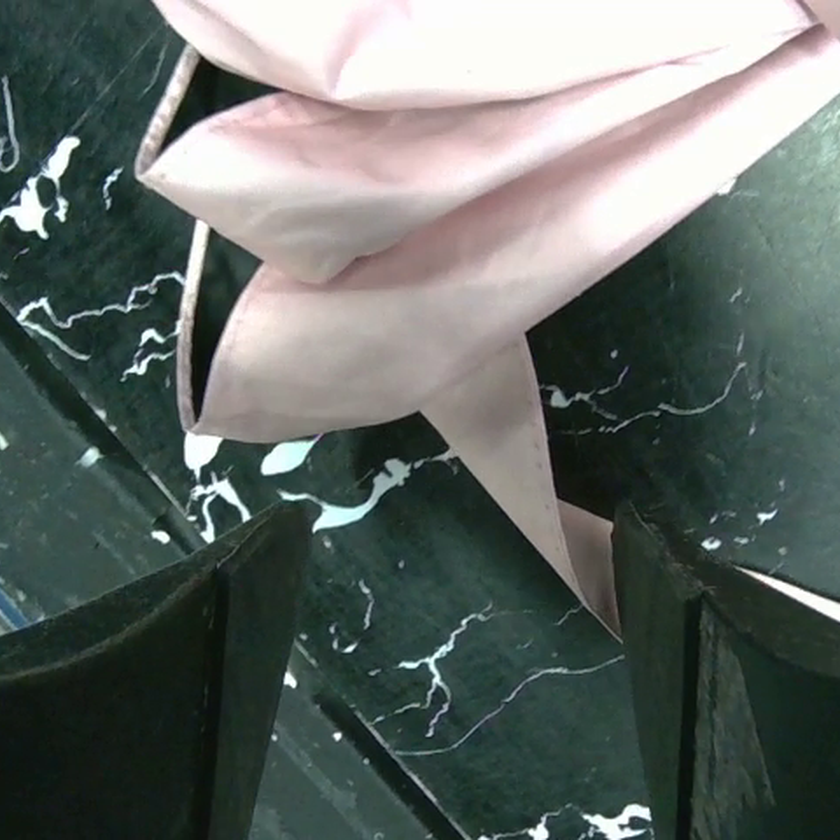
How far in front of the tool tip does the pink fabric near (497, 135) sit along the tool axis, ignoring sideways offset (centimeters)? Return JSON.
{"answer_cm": 0.8}
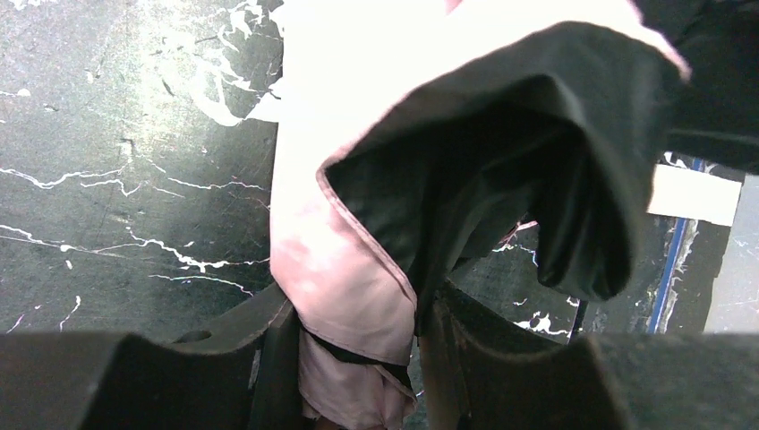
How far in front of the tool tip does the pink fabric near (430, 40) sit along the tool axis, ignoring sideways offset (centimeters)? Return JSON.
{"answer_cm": 0.9}
